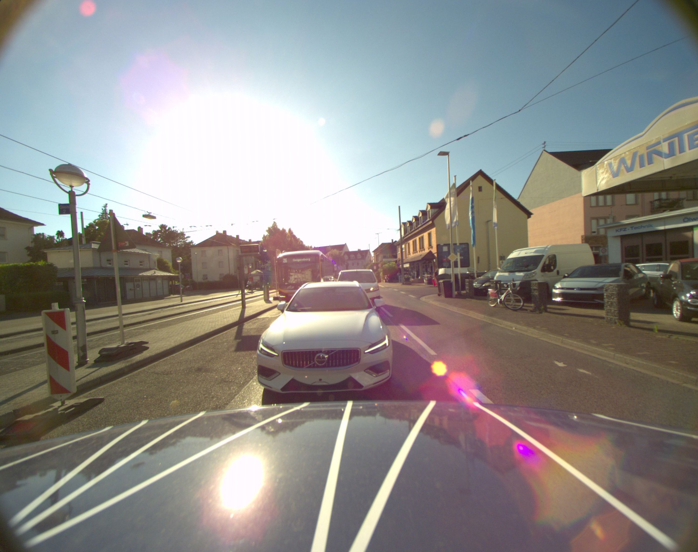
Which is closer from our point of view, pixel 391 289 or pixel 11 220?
pixel 391 289

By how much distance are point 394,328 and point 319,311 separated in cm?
329

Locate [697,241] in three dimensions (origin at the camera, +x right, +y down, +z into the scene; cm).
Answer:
(1795, -189, 1267)

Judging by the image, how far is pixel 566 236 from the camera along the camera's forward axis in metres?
31.5

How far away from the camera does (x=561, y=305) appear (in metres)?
9.27

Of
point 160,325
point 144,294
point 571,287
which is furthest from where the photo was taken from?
point 144,294

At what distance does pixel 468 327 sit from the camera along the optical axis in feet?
25.3

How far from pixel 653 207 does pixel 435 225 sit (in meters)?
26.3

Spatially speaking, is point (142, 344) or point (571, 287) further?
point (571, 287)

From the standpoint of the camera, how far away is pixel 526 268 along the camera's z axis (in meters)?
12.1

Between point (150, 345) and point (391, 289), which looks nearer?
point (150, 345)

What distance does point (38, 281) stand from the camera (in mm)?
18984

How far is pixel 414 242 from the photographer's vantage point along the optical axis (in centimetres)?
3862

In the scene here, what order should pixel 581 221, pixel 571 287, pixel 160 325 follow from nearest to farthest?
pixel 571 287, pixel 160 325, pixel 581 221

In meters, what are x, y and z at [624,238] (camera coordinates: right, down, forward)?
(18.04, -2.62, 16.16)

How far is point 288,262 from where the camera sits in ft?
46.6

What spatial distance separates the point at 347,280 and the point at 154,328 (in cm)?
812

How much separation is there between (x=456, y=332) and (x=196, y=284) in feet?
173

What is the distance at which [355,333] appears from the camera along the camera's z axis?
11.0 ft

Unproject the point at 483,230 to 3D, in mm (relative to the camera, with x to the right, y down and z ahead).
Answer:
(15718, -5658, 28934)

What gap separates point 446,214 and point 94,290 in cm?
3274

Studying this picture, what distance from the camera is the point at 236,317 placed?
34.4 ft

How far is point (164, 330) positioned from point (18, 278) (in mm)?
20524
